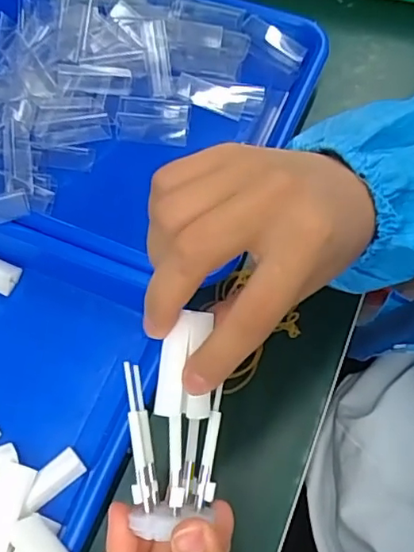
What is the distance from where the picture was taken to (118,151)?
17.18 inches

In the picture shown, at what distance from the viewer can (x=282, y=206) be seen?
219 mm

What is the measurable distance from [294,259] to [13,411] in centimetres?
22.3

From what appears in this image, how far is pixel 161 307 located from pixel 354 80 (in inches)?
13.04

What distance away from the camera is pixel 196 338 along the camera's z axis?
23.4cm

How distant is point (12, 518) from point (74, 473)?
4.0cm

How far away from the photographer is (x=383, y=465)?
38.2cm

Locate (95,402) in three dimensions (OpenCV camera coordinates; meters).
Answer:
(-0.071, 0.081, 0.351)

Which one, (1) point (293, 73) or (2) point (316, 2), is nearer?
(1) point (293, 73)

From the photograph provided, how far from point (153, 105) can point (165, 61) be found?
3.6cm

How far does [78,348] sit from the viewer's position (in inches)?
14.49

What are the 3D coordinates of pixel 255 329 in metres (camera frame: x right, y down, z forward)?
(0.018, 0.020, 0.210)

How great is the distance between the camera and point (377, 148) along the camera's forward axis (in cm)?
27.8

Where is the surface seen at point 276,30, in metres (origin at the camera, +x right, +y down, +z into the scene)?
(0.053, -0.189, 0.449)

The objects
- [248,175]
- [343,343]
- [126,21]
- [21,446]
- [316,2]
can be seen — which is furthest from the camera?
[316,2]

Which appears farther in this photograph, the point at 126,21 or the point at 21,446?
the point at 126,21

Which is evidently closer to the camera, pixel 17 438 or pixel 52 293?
pixel 17 438

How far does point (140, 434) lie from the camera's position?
24.7cm

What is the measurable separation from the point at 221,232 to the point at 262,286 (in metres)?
0.025

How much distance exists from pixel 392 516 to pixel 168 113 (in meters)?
0.332

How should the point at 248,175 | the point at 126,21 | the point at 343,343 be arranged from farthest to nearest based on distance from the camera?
the point at 126,21, the point at 343,343, the point at 248,175

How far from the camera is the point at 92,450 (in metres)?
0.332

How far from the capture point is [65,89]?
0.427m
